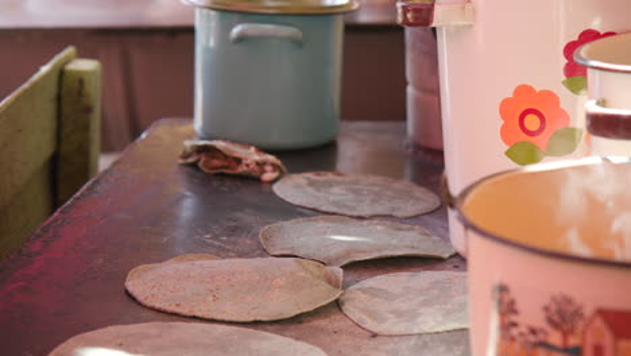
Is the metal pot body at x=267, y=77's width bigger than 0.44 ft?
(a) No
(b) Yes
b

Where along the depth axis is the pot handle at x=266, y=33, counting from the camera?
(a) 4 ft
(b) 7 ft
b

